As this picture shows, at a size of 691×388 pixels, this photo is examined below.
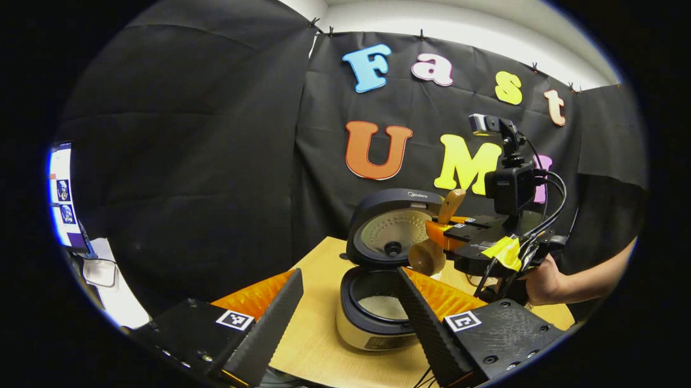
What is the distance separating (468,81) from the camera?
0.713 metres

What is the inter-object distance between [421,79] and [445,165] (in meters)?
0.501

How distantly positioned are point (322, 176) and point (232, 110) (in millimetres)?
519

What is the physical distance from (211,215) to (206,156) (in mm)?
250

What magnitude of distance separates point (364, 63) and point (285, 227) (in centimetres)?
103.1

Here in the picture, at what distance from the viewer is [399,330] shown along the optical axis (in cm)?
26.0

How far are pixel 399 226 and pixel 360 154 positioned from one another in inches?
22.59

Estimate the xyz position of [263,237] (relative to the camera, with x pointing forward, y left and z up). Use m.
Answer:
(0.874, 0.388, -0.236)

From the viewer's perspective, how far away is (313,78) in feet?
2.770

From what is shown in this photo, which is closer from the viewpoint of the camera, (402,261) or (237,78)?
(402,261)

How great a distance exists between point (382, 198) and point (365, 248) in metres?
0.163

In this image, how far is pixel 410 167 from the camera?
86.5 centimetres

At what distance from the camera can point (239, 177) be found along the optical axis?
2.343ft

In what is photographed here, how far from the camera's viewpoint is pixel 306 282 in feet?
1.811

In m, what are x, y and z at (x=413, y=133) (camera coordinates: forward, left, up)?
(0.841, -0.310, 0.314)

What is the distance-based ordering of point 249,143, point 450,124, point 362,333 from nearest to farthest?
point 362,333
point 249,143
point 450,124

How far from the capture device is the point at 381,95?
83.5cm

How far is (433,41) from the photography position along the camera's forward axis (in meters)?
0.695

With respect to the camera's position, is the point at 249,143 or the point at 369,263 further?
the point at 249,143

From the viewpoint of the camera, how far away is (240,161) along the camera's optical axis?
2.294ft

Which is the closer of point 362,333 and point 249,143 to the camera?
point 362,333

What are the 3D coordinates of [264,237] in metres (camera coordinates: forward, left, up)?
(0.878, 0.386, -0.237)

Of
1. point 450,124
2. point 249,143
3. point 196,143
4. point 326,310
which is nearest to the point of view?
point 326,310
